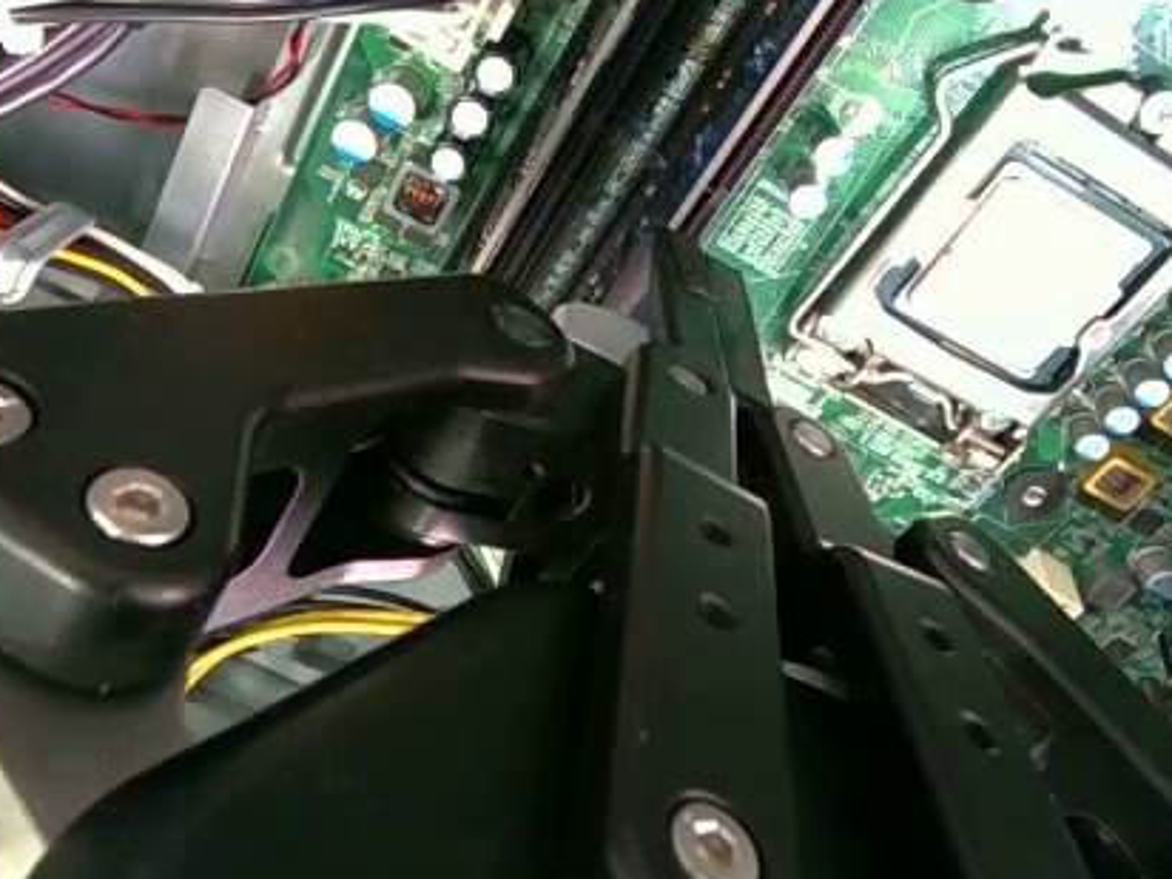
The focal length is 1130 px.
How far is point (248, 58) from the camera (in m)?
0.206
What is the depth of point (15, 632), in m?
0.070
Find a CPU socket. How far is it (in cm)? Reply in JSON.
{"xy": [1053, 214], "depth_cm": 18.7}
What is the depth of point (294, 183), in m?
0.206
